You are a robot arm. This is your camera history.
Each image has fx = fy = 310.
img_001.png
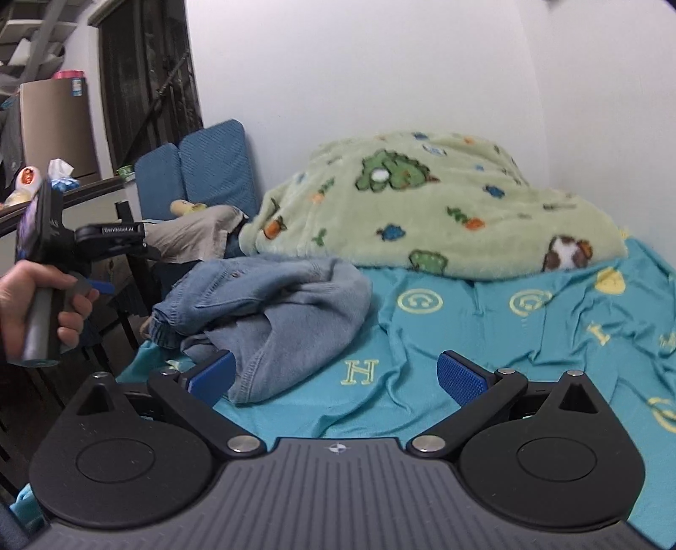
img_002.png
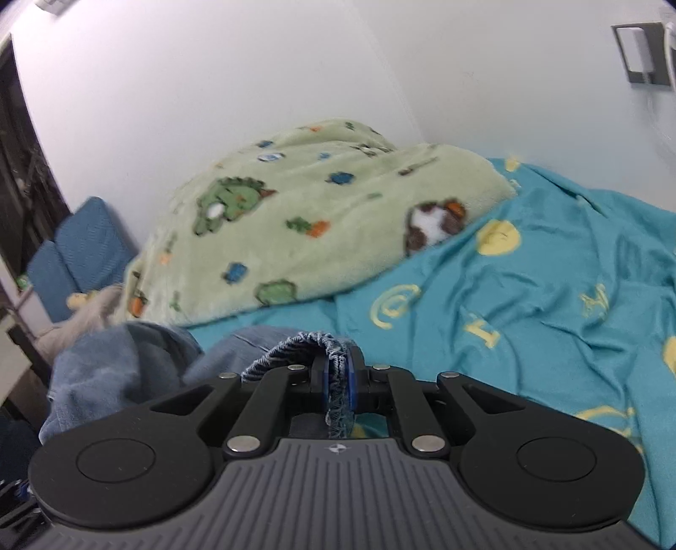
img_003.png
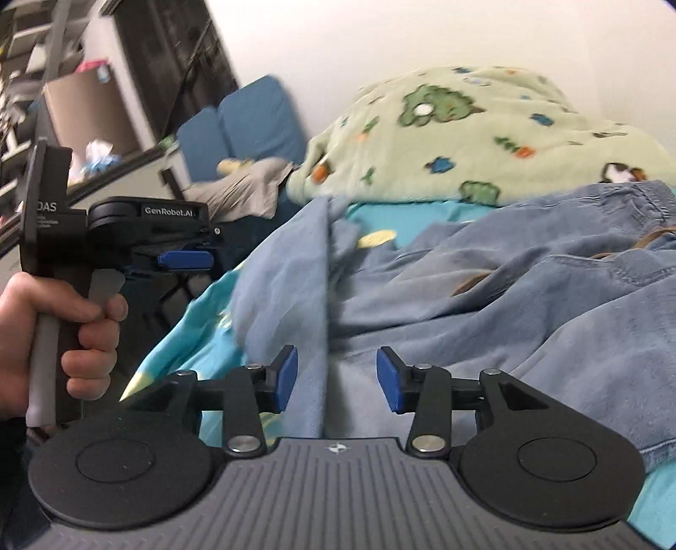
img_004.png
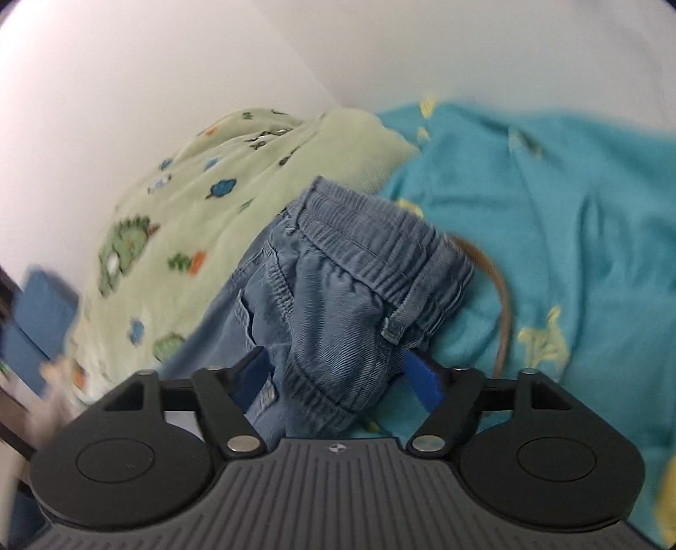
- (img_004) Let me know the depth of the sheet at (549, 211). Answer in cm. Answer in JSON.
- {"value_cm": 13.4}
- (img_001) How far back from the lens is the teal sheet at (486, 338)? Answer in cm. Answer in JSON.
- {"value_cm": 37.4}
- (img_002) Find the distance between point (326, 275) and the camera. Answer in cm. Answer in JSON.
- {"value_cm": 46.5}
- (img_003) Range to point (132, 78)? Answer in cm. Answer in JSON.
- {"value_cm": 143.4}
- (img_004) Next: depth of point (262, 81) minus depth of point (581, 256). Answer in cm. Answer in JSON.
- {"value_cm": 73.8}
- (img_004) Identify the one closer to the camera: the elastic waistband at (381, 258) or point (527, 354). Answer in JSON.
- {"value": "point (527, 354)"}
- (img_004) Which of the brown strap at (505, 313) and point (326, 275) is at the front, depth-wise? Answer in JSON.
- {"value": "brown strap at (505, 313)"}
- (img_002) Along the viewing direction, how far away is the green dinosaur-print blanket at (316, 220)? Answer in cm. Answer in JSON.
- {"value_cm": 53.5}
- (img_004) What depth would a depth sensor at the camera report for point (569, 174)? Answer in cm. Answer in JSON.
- {"value_cm": 14.9}
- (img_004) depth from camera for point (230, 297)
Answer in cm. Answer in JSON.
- {"value_cm": 30.6}
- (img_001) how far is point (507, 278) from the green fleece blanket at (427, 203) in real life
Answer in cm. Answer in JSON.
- {"value_cm": 23.1}
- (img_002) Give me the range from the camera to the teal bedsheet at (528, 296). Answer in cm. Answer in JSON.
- {"value_cm": 26.1}
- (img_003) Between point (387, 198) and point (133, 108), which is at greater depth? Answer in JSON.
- {"value": "point (133, 108)"}
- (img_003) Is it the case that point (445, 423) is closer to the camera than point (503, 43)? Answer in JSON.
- {"value": true}
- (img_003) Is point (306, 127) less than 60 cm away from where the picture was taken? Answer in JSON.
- {"value": false}
